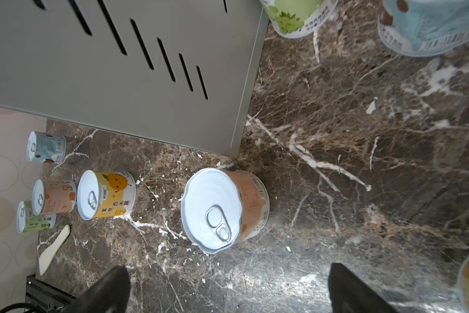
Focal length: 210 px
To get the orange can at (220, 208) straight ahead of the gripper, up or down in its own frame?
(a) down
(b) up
(a) down
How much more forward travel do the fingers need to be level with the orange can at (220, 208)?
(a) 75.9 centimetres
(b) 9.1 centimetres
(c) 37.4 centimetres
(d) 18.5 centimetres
(b) 9.1 centimetres
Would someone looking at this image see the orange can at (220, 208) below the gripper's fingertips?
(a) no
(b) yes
(a) no
